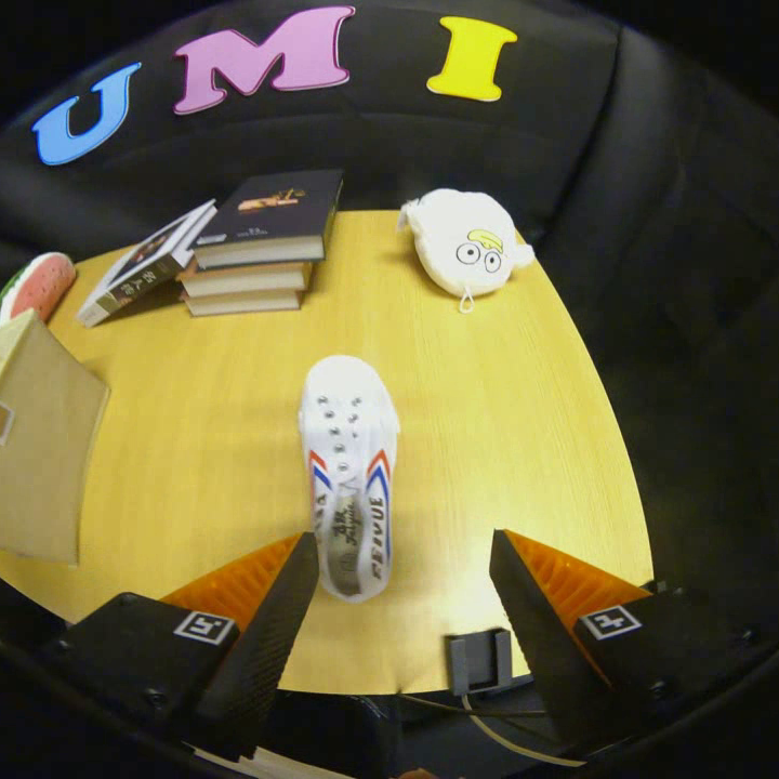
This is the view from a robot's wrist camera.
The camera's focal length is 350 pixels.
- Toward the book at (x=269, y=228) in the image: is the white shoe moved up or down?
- Up.
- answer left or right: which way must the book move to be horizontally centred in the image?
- Right.
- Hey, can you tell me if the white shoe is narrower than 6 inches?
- Yes.
